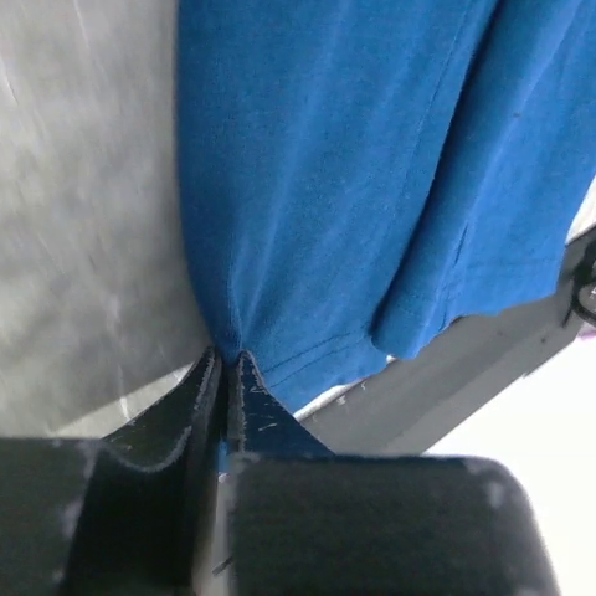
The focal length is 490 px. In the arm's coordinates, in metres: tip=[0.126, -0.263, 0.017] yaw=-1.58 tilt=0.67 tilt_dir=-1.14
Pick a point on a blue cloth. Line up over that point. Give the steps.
Blue cloth: at (390, 158)
Going straight down, the gripper lands at: (215, 344)
Gap right in the picture ≈ 0.064 m
Gap up in the picture ≈ 0.050 m
Picture right, in the arm's axes = (cos(yaw), sin(yaw)) = (cos(-1.58), sin(-1.58)) = (-0.009, -1.000)
Picture up, in the arm's axes = (-sin(yaw), cos(yaw)) = (1.000, -0.009)
Move = gap right * picture right + gap up * picture up = 0.064 * (-0.009, -1.000) + 0.050 * (1.000, -0.009) = (0.049, -0.064) m
Target = tip + move = (0.126, -0.263) + (0.049, -0.064) = (0.175, -0.327) m
Length of the move = sqrt(0.049^2 + (-0.064)^2) = 0.081 m
Lined up to begin with (within 0.02 m)? 0.081 >= 0.02, so no
